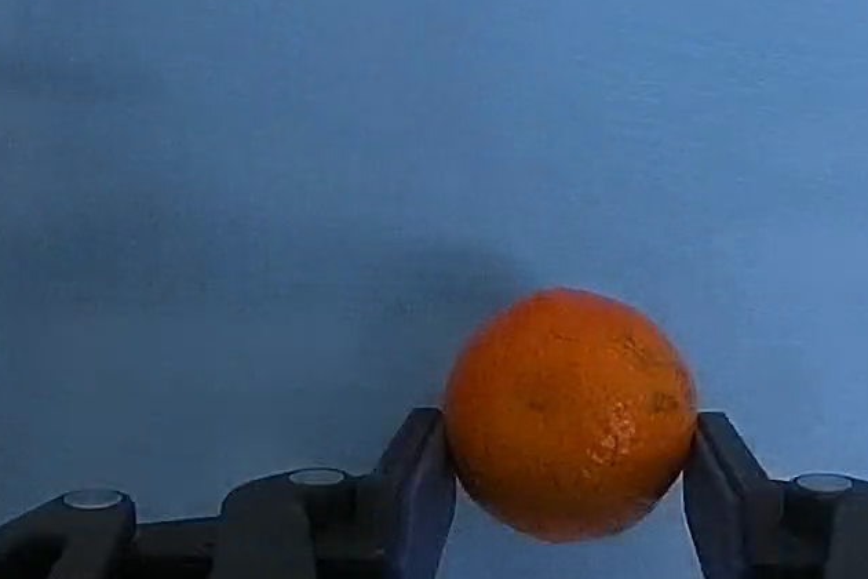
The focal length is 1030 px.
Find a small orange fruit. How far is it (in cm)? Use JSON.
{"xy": [568, 408], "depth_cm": 13.1}
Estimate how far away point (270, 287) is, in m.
0.19
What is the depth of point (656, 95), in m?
0.22
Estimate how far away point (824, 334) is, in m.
0.20
